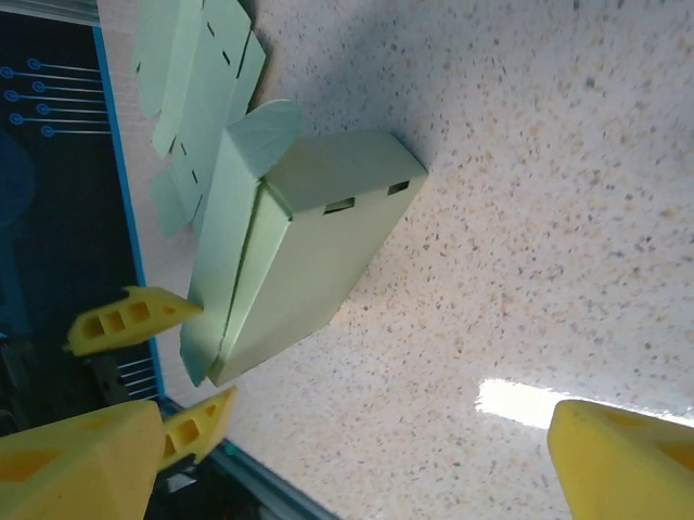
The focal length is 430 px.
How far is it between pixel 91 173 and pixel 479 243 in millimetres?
771

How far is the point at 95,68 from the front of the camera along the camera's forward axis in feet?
2.494

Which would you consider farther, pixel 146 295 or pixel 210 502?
pixel 210 502

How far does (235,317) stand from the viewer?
0.212m

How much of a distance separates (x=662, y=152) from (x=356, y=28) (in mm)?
182

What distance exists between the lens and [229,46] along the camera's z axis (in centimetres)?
37.0

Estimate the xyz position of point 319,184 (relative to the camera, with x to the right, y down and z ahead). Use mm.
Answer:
(-13, -34, 182)

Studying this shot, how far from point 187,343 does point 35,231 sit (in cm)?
63.0

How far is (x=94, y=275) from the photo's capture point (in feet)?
2.485

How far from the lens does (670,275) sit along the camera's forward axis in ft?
0.510

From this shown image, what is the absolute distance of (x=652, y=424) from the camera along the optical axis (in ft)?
0.249

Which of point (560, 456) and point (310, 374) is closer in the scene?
point (560, 456)

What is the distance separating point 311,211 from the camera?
171 mm

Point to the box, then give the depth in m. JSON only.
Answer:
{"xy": [316, 249], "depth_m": 0.204}

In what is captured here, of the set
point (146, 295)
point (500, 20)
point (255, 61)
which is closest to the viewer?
point (500, 20)

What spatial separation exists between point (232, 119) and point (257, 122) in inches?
9.10

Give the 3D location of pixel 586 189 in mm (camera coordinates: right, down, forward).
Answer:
(98, -31, 173)

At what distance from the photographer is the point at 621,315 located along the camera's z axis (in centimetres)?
17.0
